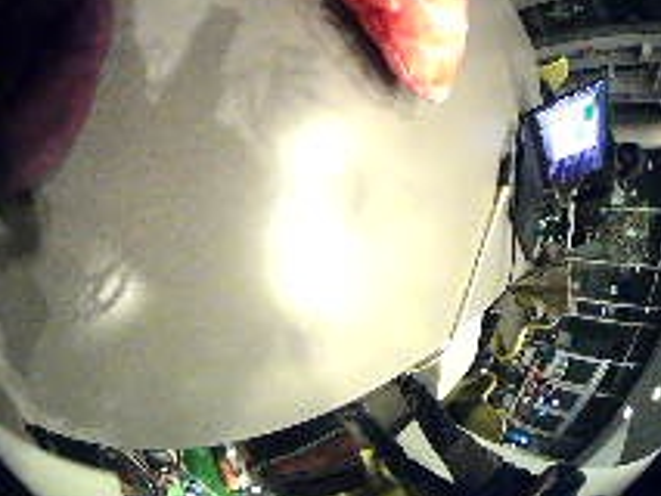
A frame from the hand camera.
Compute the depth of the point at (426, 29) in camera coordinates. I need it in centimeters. It's 8.3 cm away.
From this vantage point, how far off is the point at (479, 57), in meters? Estimated at 0.231 m.
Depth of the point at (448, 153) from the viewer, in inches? Close to 8.0 in.
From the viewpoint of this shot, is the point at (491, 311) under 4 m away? Yep.
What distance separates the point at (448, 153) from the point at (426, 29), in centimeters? I'd say 13.9 cm.
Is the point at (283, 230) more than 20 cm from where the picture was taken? Nope.
